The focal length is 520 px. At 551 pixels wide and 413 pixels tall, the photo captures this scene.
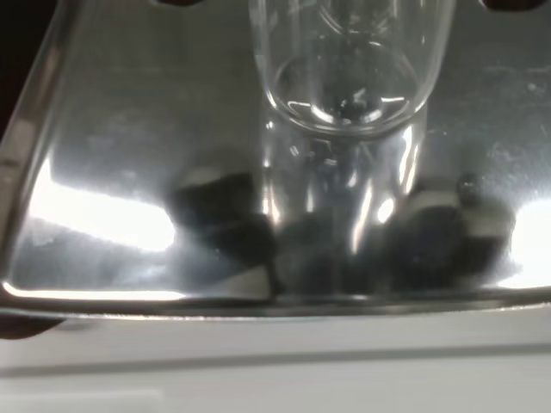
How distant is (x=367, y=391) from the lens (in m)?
0.115

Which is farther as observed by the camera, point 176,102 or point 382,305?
point 176,102

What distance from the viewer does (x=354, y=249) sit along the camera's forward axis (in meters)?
0.119

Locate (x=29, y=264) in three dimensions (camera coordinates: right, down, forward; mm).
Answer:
(-55, 13, 118)

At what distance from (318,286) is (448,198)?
4.0 centimetres

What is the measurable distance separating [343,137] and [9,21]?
0.122 meters

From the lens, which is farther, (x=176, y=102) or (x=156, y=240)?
(x=176, y=102)

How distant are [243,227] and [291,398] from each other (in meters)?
0.040

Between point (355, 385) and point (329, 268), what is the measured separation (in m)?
0.026

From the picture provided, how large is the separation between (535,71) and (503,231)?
0.060 meters

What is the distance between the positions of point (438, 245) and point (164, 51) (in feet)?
0.345

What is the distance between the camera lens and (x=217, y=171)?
13.5cm

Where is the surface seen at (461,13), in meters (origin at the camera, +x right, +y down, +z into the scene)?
(0.060, -0.063, 0.172)

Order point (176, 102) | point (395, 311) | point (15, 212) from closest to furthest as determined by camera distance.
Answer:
point (395, 311)
point (15, 212)
point (176, 102)

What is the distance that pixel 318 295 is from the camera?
0.365ft

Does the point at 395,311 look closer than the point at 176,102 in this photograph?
Yes

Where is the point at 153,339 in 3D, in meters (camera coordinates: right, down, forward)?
(-0.029, 0.031, 0.124)

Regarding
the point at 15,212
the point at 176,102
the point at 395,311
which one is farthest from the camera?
the point at 176,102

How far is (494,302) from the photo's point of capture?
108mm

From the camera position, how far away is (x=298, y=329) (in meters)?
0.123

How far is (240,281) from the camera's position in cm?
11.4

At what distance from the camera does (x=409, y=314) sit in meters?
0.104

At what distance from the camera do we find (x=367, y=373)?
117 millimetres
